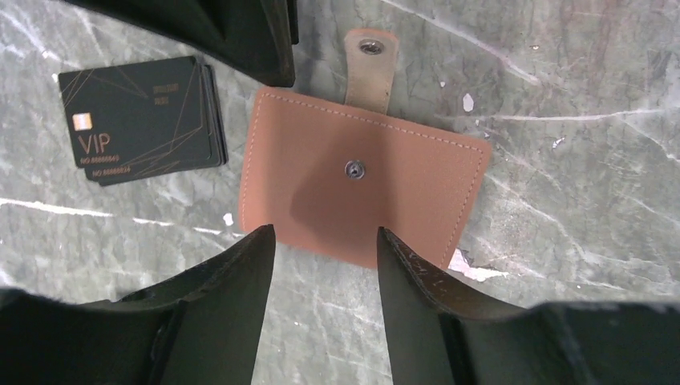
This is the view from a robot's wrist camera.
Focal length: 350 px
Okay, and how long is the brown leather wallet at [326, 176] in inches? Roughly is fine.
4 inches.
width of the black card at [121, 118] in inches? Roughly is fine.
2 inches.
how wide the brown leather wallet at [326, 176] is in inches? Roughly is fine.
3 inches.
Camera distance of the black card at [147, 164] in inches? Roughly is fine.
8 inches.
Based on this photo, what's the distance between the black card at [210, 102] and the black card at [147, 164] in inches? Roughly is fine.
2 inches.
